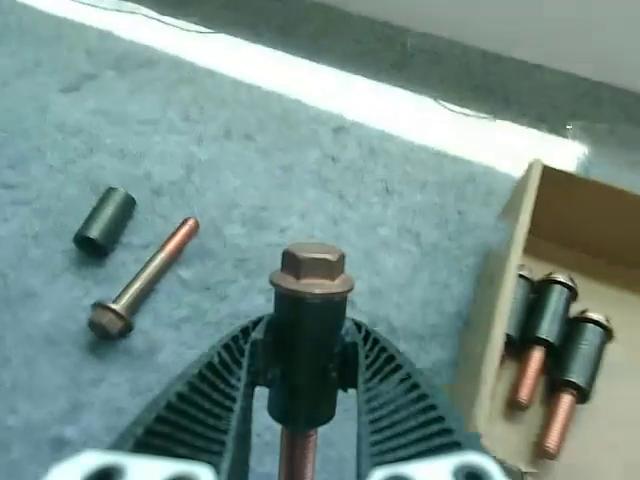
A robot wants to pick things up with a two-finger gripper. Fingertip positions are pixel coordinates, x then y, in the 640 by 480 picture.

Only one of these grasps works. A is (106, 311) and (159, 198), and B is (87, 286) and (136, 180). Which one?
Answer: B

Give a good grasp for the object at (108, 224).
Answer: [[74, 221], [145, 233]]

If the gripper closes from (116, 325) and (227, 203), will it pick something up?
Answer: No

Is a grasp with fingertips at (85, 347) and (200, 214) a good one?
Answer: Yes

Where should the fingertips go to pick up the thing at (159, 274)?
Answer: [[125, 265], [184, 283]]

